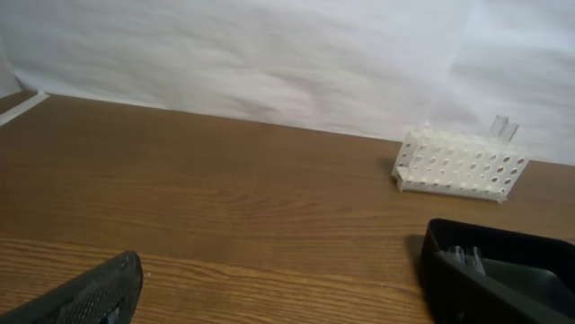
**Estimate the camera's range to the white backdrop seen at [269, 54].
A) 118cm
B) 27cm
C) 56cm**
C

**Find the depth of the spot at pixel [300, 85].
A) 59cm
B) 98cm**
A

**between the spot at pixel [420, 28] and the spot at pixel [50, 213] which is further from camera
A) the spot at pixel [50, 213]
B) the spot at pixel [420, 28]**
B

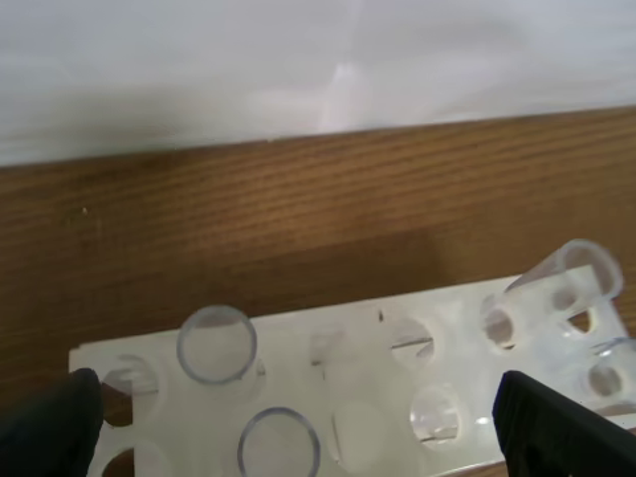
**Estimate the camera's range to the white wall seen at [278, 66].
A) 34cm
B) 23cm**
B

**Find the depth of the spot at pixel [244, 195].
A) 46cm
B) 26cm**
B

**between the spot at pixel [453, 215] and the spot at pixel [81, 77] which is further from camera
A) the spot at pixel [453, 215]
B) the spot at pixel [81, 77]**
A

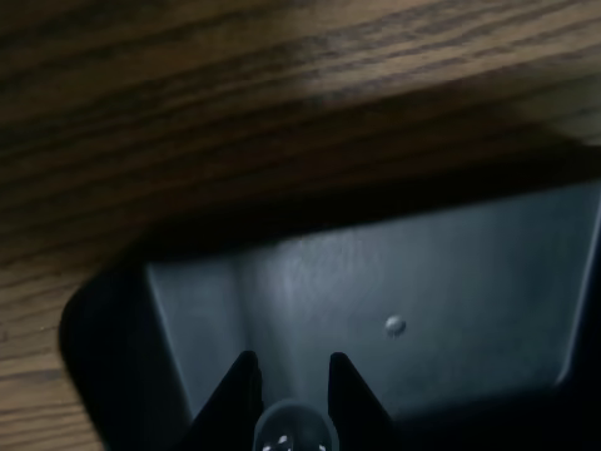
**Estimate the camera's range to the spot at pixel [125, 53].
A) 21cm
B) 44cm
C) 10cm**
C

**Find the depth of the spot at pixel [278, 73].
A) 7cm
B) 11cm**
B

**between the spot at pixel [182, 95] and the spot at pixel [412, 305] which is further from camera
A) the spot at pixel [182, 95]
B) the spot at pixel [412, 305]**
B

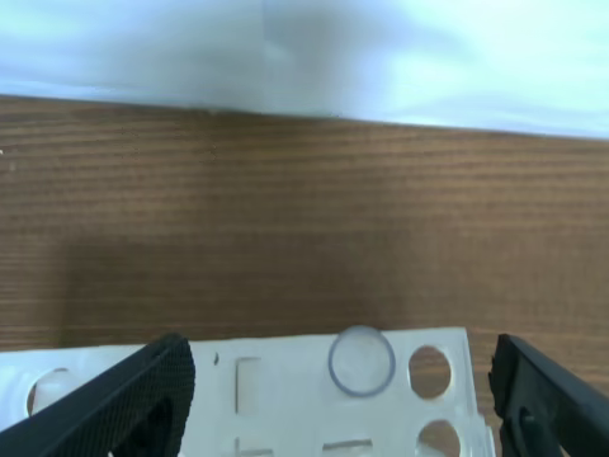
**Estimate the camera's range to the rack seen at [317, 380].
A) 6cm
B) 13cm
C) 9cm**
B

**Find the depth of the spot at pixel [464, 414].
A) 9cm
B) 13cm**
B

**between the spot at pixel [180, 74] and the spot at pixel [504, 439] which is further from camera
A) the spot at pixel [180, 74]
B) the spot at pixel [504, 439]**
A

